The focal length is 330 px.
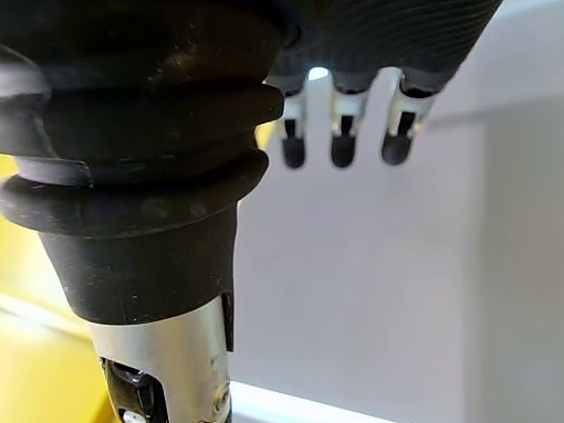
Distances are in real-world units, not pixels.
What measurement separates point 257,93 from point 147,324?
0.052 metres

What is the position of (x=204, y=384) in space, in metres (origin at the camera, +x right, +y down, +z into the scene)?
(-0.019, 0.042, 0.083)

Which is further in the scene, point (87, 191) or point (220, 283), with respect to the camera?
point (220, 283)

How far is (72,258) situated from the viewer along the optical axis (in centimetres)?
6.2

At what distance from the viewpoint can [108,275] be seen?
0.064m

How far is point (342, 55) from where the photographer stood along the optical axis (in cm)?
9.9

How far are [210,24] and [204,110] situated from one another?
13 millimetres

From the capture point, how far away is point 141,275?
65 mm

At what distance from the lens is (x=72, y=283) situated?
66 mm

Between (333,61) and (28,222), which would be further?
(333,61)

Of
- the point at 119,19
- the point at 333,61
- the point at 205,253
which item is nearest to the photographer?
the point at 119,19

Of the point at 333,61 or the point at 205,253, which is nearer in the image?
the point at 205,253

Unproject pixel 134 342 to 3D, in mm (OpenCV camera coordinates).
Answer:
(-31, 28, 72)

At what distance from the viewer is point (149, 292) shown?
0.221ft

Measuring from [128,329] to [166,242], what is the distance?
2.3 cm

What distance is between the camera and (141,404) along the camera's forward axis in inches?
3.10

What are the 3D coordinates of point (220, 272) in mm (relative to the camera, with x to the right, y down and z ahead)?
(-14, 13, 75)

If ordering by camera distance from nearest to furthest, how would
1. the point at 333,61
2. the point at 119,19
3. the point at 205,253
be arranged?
1. the point at 119,19
2. the point at 205,253
3. the point at 333,61

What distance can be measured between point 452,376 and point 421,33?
2.264 ft

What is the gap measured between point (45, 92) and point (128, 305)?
0.040 metres

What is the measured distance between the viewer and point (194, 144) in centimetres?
5.6

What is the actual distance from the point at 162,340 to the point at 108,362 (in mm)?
13

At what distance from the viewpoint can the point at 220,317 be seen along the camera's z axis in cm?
8.1
